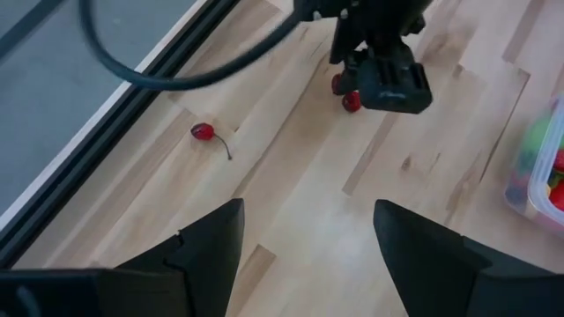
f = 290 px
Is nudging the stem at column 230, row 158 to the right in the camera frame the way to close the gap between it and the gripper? yes
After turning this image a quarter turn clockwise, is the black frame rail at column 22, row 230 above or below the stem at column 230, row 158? above
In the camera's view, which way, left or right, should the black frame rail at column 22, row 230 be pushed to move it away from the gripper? left
